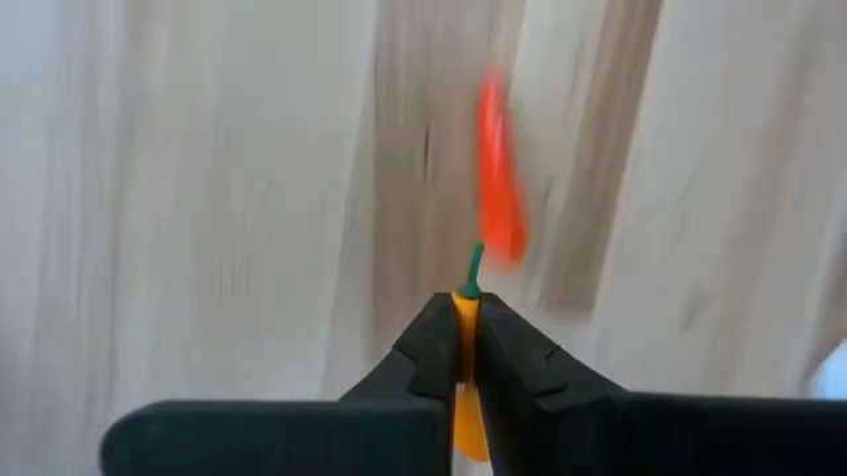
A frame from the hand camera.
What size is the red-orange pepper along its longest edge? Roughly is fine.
0.06 m
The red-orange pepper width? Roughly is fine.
0.01 m
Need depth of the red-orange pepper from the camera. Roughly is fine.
0.14 m
